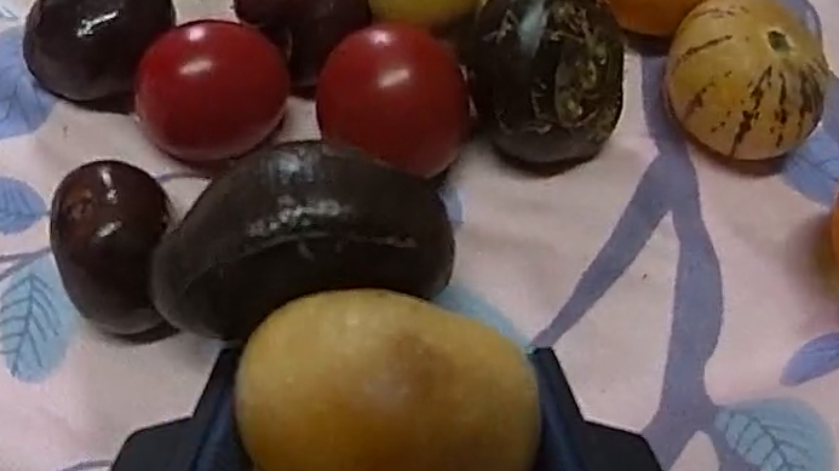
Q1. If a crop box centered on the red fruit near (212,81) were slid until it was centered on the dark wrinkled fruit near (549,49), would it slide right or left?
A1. right

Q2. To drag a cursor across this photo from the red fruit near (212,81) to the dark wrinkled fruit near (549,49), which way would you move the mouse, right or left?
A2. right

